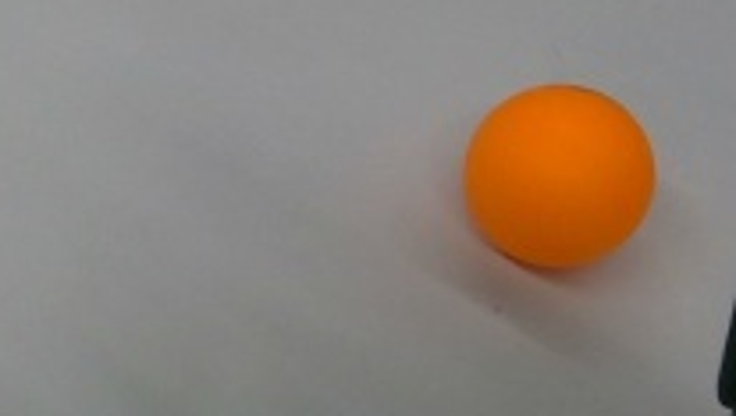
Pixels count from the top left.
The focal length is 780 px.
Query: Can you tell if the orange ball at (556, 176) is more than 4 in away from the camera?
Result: yes
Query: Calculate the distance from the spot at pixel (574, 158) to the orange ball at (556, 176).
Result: ~0.2 in
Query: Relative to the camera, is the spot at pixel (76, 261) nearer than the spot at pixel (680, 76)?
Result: yes
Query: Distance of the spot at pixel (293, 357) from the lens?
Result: ~6.6 in
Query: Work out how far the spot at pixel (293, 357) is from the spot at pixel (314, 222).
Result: ~1.4 in
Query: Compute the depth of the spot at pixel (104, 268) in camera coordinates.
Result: ~6.9 in
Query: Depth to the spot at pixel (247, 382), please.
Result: ~6.4 in
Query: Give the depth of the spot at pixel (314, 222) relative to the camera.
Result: ~7.3 in
